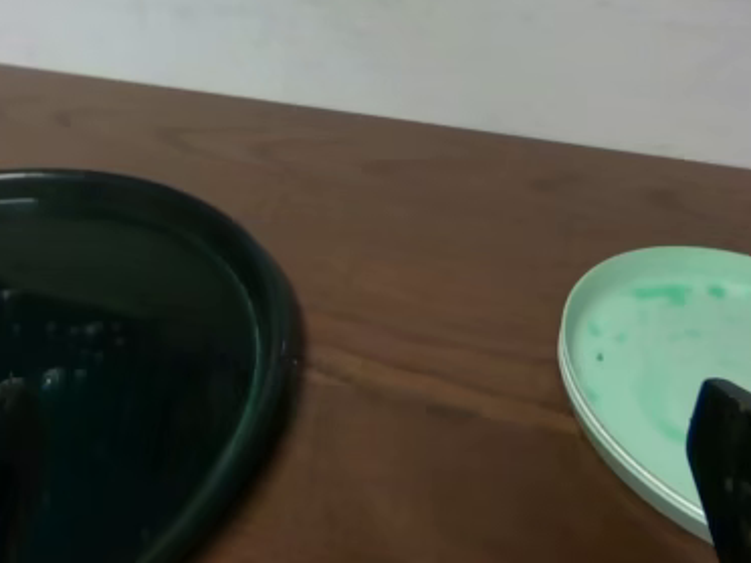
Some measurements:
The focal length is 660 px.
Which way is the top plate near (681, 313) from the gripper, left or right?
Right.

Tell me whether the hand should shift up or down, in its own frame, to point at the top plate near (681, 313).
Down.

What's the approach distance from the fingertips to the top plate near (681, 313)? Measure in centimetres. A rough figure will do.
Approx. 23 centimetres.

